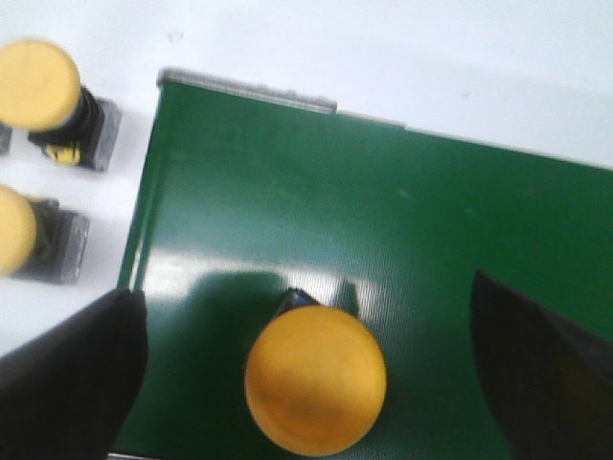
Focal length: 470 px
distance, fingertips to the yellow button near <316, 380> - 1.2 cm
